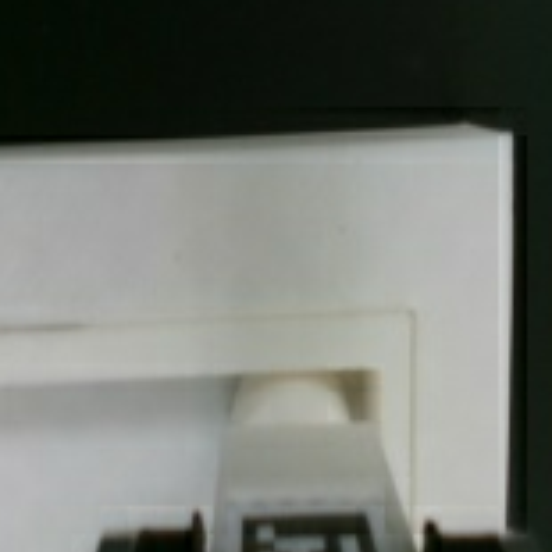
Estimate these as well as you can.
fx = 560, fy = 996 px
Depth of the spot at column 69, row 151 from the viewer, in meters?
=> About 0.116 m.
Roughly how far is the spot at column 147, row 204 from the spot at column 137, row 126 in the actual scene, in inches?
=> 1.2 in or so.
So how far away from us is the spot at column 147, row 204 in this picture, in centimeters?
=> The spot at column 147, row 204 sits about 11.5 cm away.
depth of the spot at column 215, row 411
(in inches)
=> Close to 5.8 in.
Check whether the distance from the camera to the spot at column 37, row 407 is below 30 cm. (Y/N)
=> Y
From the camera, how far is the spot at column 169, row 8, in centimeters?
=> About 13.8 cm.
